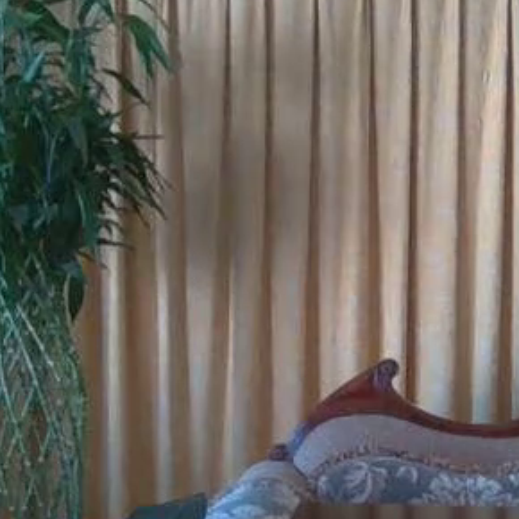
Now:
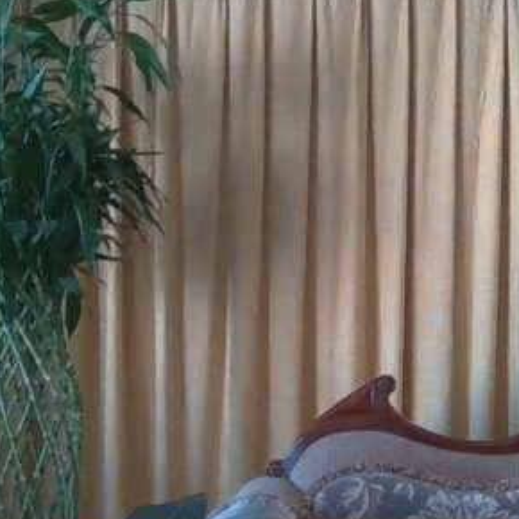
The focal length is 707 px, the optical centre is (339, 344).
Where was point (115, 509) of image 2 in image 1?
[119, 493]
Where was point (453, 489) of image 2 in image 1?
[456, 472]
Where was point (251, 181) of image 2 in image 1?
[253, 165]
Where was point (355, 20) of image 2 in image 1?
[357, 1]
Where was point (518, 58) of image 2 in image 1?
out of view
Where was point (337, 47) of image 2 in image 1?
[339, 28]
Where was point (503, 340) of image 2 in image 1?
[507, 324]
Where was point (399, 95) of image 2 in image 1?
[402, 77]
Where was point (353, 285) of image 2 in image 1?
[356, 269]
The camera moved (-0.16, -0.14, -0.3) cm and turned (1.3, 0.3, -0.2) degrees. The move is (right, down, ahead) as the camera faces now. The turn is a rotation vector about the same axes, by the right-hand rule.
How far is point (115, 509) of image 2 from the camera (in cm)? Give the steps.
Same point in image 1: (119, 493)
Lens distortion: small
Without the rotation = (119, 493) rotated by (-1.3, -0.3, 0.2) degrees = (113, 509)
Shift in x = 113 − 115 = -2 px, too small to triangulate
Depth ≈ 264.3 cm
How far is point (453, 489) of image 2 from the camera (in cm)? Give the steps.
Same point in image 1: (456, 472)
Lens distortion: small
Without the rotation = (456, 472) rotated by (-1.3, -0.3, 0.2) degrees = (452, 489)
Shift in x = 452 − 453 = -1 px, too small to triangulate
Depth ≈ 184.9 cm
